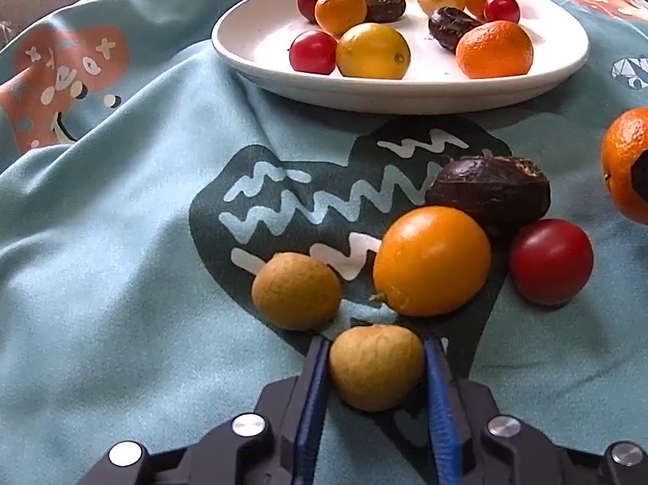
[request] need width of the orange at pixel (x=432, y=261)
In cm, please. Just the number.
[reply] 3.8
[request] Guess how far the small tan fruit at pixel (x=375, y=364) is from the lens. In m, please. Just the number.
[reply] 0.108
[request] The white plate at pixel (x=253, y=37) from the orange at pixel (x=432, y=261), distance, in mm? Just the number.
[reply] 232
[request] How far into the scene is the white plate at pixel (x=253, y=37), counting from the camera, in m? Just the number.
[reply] 0.263
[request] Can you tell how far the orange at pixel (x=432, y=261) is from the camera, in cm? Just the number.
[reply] 12.6
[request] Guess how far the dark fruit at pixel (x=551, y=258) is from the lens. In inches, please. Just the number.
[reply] 5.1
